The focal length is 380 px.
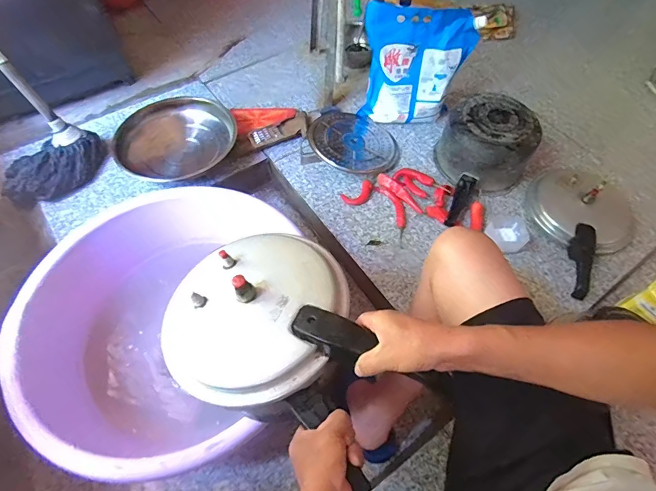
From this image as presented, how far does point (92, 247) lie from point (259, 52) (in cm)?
90.0

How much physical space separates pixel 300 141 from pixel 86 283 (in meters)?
0.643

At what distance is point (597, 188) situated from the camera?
3.178 ft

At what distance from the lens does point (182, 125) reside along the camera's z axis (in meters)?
1.073

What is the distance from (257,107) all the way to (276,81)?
0.477 ft

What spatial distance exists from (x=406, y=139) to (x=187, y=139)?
63.0 centimetres

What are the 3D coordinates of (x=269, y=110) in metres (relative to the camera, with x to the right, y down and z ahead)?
(-0.181, -0.419, 1.183)

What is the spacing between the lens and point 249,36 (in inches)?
54.50

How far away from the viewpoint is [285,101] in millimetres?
1230

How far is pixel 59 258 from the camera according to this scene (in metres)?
0.798

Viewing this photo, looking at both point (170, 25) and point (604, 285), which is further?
point (170, 25)

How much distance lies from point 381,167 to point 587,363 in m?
0.776

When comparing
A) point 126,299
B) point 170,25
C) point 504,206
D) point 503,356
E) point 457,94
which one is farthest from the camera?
point 170,25

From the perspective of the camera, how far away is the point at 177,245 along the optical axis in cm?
93.3

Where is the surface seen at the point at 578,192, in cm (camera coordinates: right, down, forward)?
(64.8, -13.7, 96.2)

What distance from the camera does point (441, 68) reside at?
100.8cm

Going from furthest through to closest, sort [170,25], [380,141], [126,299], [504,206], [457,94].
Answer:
[170,25], [457,94], [380,141], [504,206], [126,299]

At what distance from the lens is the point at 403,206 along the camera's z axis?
100.2cm

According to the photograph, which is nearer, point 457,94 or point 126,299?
point 126,299

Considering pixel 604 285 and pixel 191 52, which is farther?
pixel 191 52

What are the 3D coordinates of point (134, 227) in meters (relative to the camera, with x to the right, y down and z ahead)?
(-0.435, -0.041, 0.875)

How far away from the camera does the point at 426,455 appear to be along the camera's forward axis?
29.94 inches

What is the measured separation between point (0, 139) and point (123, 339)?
2.489 ft
